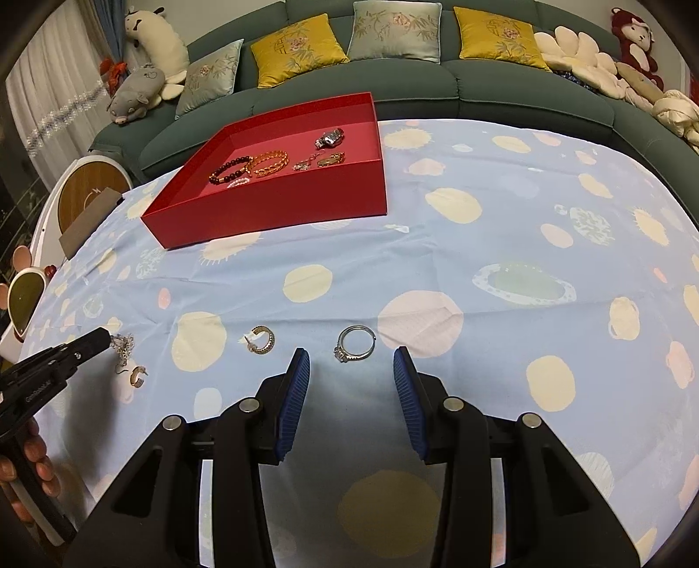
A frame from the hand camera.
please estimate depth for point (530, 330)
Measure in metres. Around 0.127 m.
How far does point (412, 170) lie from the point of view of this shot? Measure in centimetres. Around 24.2 cm.
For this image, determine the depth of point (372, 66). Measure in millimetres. Around 754 mm.
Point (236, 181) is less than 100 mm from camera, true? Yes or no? No.
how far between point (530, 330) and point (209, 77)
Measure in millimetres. Around 1564 mm.
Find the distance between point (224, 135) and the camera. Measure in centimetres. Around 34.7 cm.
